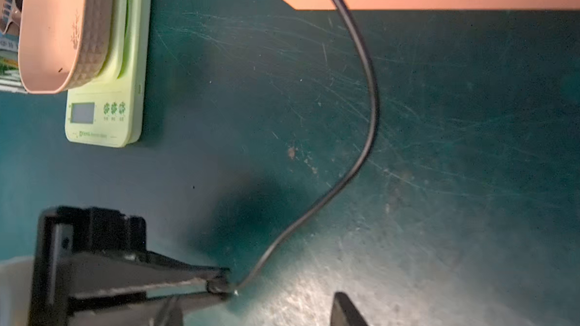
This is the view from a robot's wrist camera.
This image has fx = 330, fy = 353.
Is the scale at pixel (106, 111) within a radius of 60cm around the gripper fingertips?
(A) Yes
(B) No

A

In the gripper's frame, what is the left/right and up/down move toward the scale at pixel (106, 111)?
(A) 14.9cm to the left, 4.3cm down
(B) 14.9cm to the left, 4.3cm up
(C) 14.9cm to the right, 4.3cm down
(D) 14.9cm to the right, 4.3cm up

A

